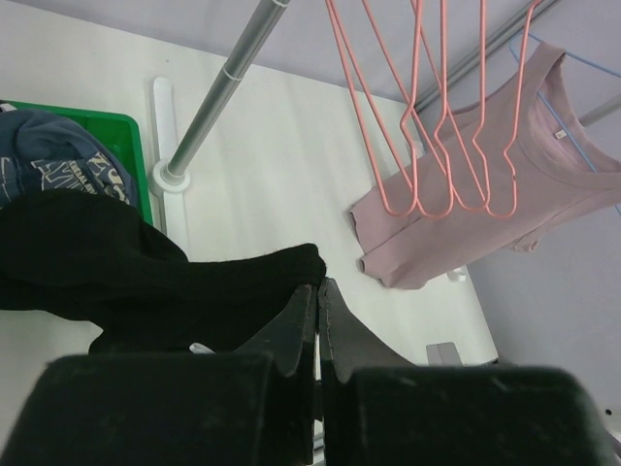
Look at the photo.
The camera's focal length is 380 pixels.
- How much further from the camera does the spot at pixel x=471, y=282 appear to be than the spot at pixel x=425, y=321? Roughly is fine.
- That's about 149 mm.
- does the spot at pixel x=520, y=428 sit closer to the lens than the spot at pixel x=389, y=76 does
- yes
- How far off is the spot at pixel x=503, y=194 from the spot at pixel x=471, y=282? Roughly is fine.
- approx 325 mm
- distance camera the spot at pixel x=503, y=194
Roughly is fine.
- 673 mm.
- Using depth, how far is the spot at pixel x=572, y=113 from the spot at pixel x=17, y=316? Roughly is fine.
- I'd say 843 mm.
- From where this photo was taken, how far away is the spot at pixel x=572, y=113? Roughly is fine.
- That's 622 mm.
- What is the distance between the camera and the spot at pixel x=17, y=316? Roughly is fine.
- It's about 426 mm away.
